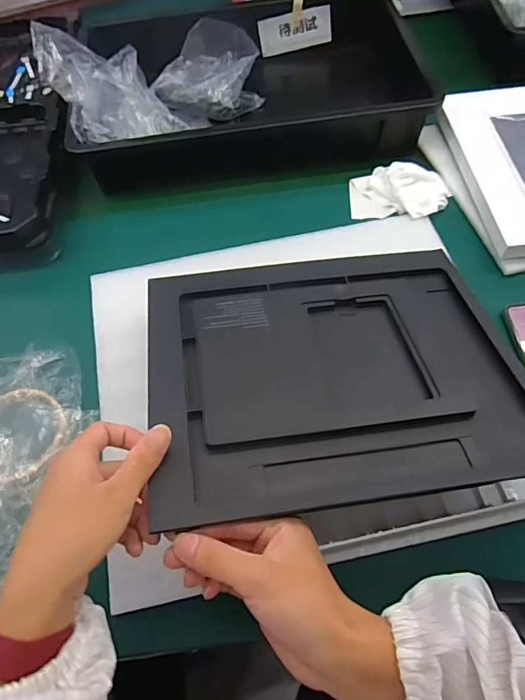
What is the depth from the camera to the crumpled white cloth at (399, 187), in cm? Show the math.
Edges: (349, 198), (451, 194)
Real size across the view ≈ 12.0 cm
Apparent size = √((451 − 349)² + (198 − 194)²) = 102 px
Focal length ≈ 470 px
Depth = focal length × real size / apparent size = 470 × 12.0 / 102 = 55.3 cm
